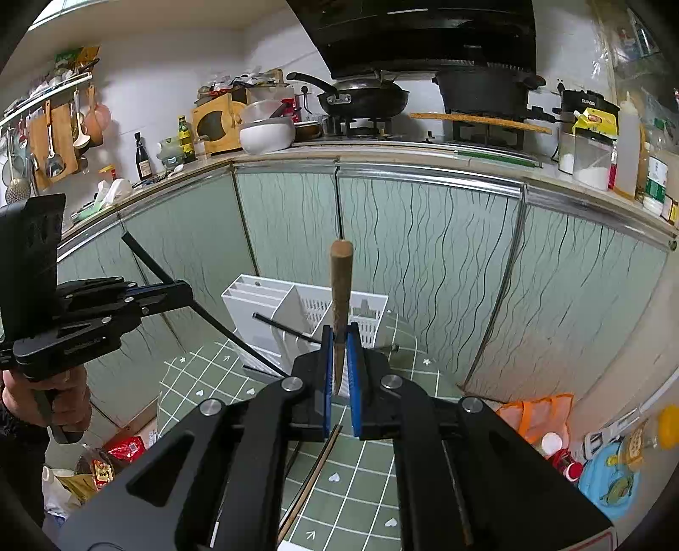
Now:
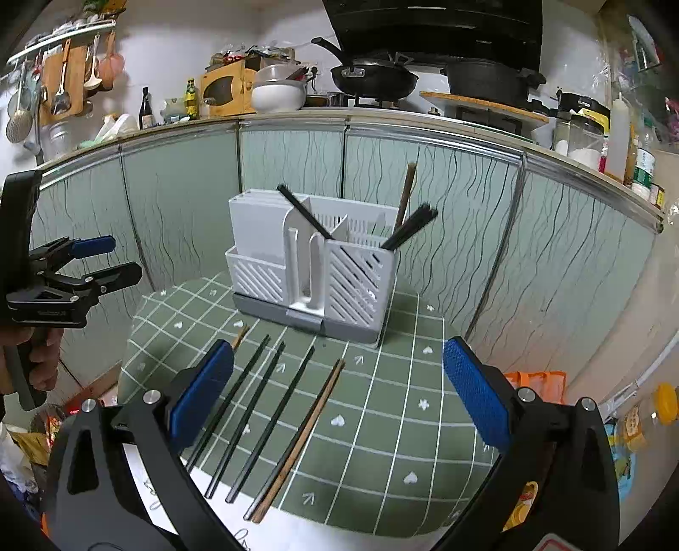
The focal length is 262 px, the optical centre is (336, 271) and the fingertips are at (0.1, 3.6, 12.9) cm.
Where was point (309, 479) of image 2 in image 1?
[311, 521]
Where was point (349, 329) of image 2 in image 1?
[345, 399]
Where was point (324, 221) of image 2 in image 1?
[312, 305]
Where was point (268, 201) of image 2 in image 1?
[258, 300]
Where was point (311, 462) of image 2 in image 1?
[313, 509]
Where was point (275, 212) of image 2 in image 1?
[264, 311]
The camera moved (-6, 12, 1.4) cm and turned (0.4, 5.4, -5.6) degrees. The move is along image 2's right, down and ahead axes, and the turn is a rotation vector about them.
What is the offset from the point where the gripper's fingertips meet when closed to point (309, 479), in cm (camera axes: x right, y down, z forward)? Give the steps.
Same point in image 1: (311, 521)
Lens distortion: too large to triangulate
Estimated depth: about 20.5 cm
Right of the camera: about -2.8 cm
Down from the camera: about 21.5 cm
Offset = (right, down, depth) - fingertips = (-2.8, 21.5, 20.5) - (0.1, 3.6, 12.9) = (-2.9, 17.9, 7.6) cm
Would the fingertips close on that exact spot? no
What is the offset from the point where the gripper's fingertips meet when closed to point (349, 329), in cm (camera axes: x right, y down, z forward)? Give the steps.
Same point in image 1: (345, 399)
Lens distortion: too large to triangulate
Estimated depth: about 35.8 cm
Right of the camera: about 1.8 cm
Down from the camera: about 8.1 cm
Offset = (right, down, depth) - fingertips = (1.8, 8.1, 35.8) - (0.1, 3.6, 12.9) = (1.7, 4.5, 22.9) cm
Would the fingertips close on that exact spot? no
